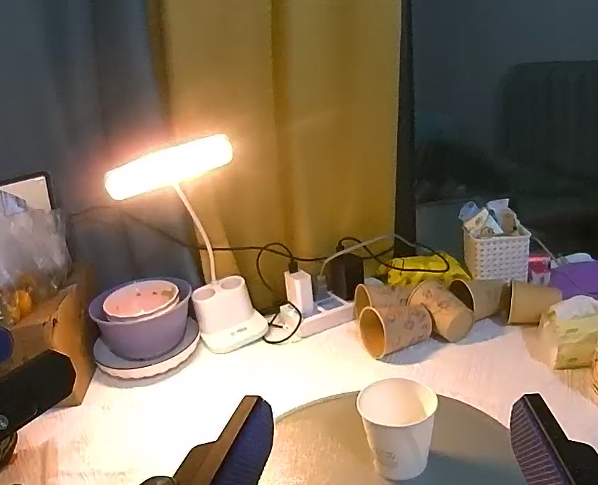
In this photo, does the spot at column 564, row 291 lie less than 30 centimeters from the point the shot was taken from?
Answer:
nope
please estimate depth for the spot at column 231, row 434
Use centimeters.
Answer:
Approximately 9.6 centimeters.
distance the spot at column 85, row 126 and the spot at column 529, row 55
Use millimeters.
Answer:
It's about 934 millimeters.
